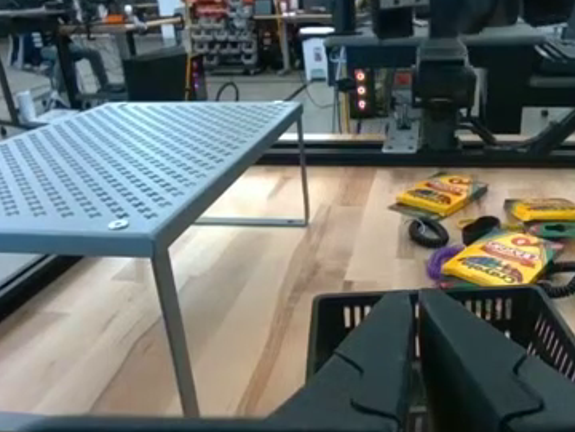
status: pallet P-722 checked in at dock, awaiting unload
Q: Camera-to-boxes at x=494, y=258 range (inches)? Digits only.
A: 16.9
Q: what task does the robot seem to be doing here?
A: sorting small items on a table
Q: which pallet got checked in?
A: Pallet P-722 was checked in.
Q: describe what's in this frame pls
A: A dark gripper hangs over a black basket on a wooden tabletop, with yellow Crayola packs and coiled bands to the right, a perforated metal rack to the left, and a workshop behind.
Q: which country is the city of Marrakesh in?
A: Marrakesh is in Morocco.
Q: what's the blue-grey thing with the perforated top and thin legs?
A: a metal shelf or rack
